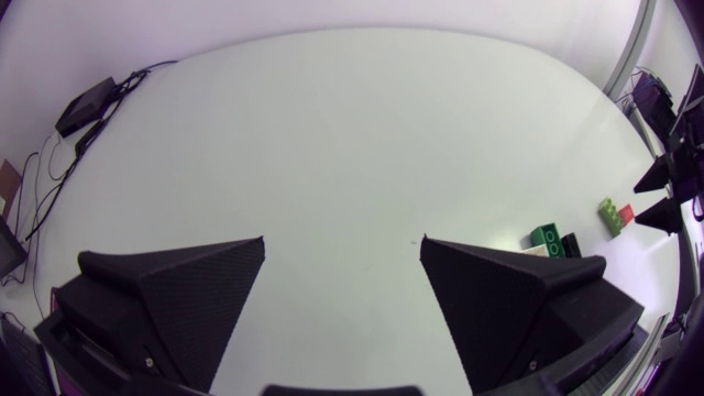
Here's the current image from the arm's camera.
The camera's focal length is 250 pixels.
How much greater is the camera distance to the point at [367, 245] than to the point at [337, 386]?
Approx. 0.076 meters.
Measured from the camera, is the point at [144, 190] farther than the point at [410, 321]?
Yep.
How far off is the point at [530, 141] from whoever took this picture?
Approx. 0.313 meters.
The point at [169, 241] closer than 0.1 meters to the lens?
Nope.
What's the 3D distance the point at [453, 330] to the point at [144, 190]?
Approx. 0.376 meters.
